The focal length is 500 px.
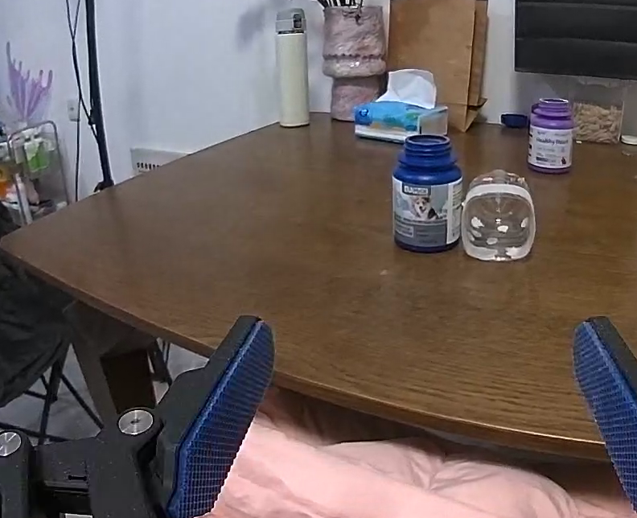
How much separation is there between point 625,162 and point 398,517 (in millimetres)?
658

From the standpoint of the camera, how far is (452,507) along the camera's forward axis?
0.780ft

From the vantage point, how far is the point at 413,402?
276mm

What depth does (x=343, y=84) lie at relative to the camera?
3.169 ft

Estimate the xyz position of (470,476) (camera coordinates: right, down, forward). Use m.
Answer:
(0.087, 0.138, 0.275)

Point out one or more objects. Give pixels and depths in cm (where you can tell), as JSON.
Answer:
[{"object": "purple jar", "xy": [550, 145], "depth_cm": 59.7}, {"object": "blue jar", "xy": [428, 191], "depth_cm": 41.3}, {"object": "brown wooden table", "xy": [633, 310], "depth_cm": 31.7}, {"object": "clear glass cup", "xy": [498, 219]}]

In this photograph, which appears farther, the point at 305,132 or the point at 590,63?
the point at 305,132

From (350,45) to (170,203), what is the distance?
0.52 m

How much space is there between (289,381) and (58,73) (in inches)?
75.64

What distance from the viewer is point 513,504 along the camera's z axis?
0.786ft

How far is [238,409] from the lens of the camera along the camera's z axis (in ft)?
0.32

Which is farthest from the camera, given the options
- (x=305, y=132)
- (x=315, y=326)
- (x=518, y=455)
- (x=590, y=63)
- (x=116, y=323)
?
(x=305, y=132)

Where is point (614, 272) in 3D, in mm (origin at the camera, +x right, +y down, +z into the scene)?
(252, 18, 369)

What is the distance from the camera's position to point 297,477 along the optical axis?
0.903ft

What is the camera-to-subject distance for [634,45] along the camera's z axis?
0.61 meters

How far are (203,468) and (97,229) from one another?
0.53 meters

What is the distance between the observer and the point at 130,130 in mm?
1571

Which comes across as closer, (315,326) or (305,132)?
(315,326)
